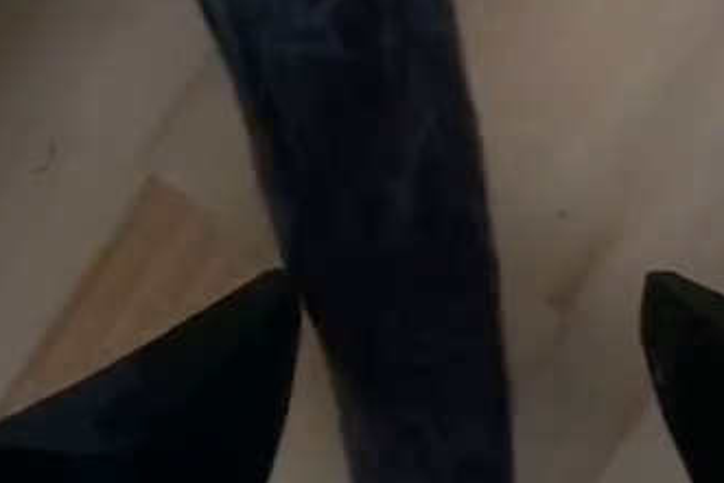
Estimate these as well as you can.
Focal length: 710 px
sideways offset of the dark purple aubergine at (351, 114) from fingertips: left: 1.9 cm
